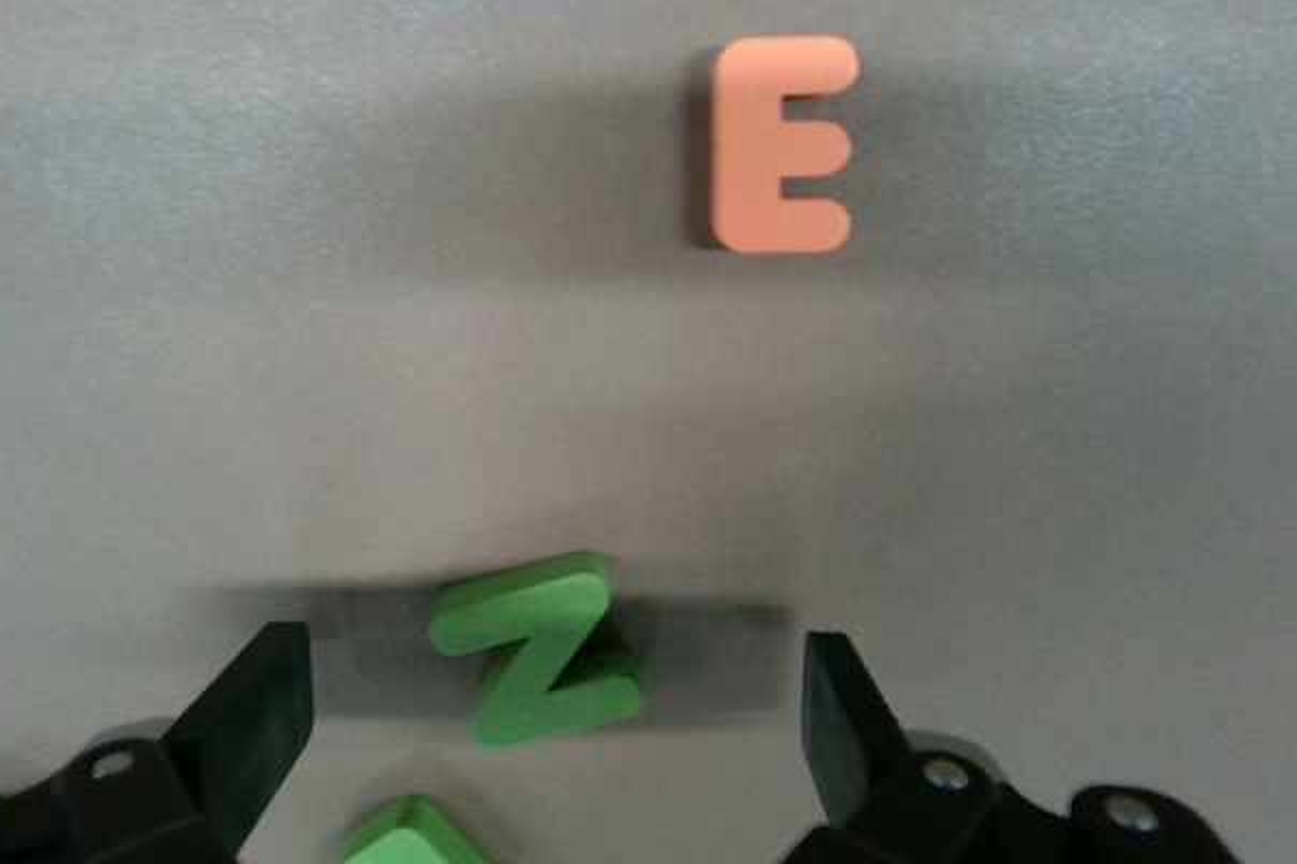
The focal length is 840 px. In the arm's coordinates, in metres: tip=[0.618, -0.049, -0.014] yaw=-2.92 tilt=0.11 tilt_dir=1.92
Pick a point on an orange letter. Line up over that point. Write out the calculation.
Orange letter: pixel (761, 150)
Where the gripper would land: (558, 670)
Gap right in the image ≈ 0.034 m
Gap up in the image ≈ 0.098 m
Image right, in the arm's axes = (cos(yaw), sin(yaw)) = (cos(-2.92), sin(-2.92)) = (-0.976, -0.220)
Image up, in the arm's axes = (-sin(yaw), cos(yaw)) = (0.220, -0.976)
Move = gap right × image right + gap up × image up = 0.034 × (-0.976, -0.220) + 0.098 × (0.220, -0.976) = (-0.012, -0.103) m
Goal = tip + move = (0.618, -0.049) + (-0.012, -0.103) = (0.606, -0.152) m
Length of the move = √((-0.012)² + (-0.103)²) = 0.104 m
Lined up before the move (within 0.02 m)? 0.104 ≥ 0.02, so no
